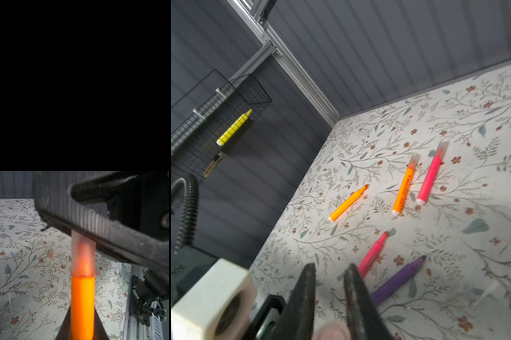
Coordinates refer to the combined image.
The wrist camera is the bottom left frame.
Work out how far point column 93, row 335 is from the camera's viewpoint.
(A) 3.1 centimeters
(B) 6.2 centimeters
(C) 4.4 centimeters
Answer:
B
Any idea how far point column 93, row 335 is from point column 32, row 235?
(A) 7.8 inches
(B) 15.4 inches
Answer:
B
